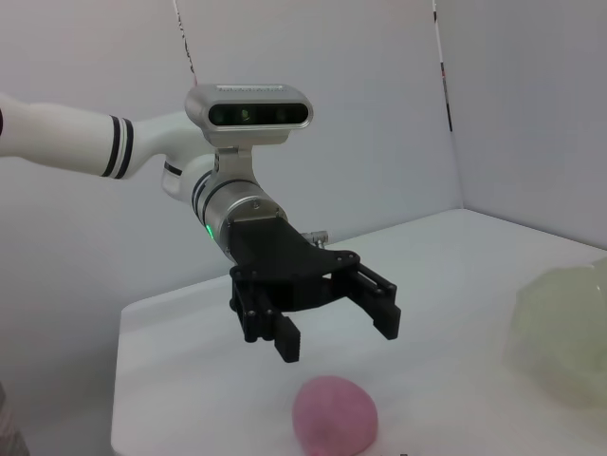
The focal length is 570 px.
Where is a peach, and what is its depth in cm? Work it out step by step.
Pixel: (334, 417)
Endpoints: (292, 415), (377, 415)
Size in the image = 377 - 292 = 85 px
True size ≈ 7.4 cm
Depth = focal length * true size / size in the image = 570 * 7.4 / 85 = 49.6 cm
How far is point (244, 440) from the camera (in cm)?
48.6
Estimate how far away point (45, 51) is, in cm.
80.9
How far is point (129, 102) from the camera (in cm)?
85.4
